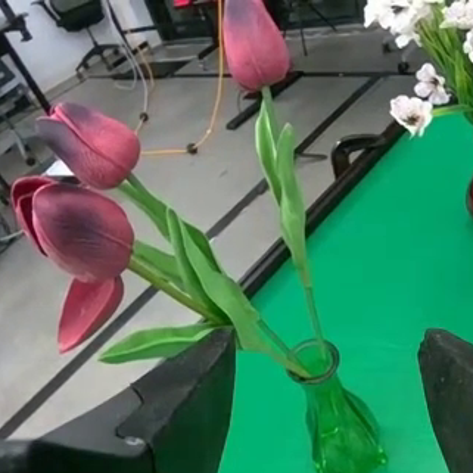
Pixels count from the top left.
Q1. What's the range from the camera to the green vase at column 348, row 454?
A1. approximately 35.1cm

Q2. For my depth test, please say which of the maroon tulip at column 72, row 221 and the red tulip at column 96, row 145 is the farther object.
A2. the red tulip

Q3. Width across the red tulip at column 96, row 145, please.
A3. approximately 2.9cm

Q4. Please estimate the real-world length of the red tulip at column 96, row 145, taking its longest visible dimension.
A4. approximately 4.2cm

